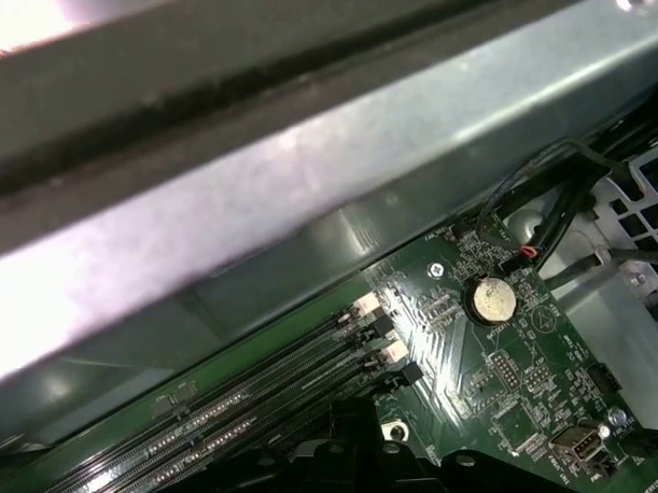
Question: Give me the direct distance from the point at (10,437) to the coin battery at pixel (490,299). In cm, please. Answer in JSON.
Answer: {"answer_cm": 18.2}

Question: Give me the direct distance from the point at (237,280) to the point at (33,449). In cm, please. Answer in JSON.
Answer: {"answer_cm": 11.7}

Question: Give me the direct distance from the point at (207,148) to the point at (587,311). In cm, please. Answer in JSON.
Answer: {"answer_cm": 23.4}

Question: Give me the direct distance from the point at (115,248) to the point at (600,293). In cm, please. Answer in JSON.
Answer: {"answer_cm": 24.5}

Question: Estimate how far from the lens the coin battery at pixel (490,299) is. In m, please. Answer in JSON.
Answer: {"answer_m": 0.184}

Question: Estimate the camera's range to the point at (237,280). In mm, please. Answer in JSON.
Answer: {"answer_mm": 92}

